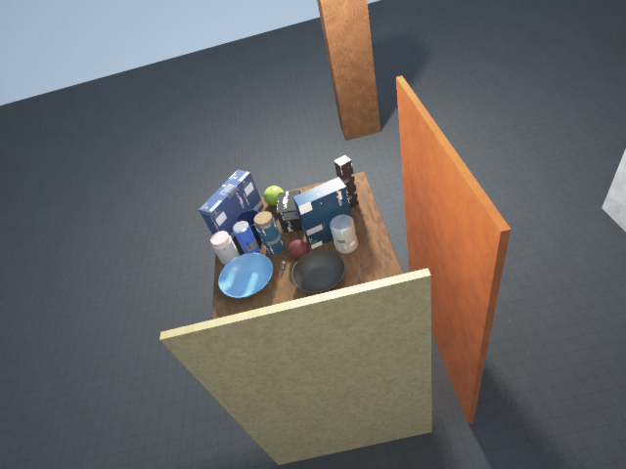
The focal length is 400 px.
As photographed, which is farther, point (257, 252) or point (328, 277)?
point (257, 252)

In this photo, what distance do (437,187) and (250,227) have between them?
24.07 inches

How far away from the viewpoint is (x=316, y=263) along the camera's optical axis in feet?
4.197

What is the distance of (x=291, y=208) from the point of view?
1.355 metres

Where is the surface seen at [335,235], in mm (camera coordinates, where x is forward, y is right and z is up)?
(1247, 68, -5)

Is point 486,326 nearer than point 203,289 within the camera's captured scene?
Yes

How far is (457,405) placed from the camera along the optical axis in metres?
1.606

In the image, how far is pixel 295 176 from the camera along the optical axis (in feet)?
9.473

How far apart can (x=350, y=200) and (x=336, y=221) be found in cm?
19.2

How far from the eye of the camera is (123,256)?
8.772ft

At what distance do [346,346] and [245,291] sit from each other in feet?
1.308

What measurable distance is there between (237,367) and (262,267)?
1.214 ft

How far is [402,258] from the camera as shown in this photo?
7.127ft

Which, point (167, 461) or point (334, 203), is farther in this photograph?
point (167, 461)

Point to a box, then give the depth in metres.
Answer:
[347, 178], 1.345 metres

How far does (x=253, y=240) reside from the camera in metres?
1.327

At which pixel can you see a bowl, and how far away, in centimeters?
(318,271), 126.3 centimeters

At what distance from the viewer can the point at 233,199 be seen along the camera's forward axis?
4.565 feet

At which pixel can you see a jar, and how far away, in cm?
(269, 233), 127.7 cm

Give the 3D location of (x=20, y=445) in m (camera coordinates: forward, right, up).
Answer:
(1.885, -1.370, -0.986)
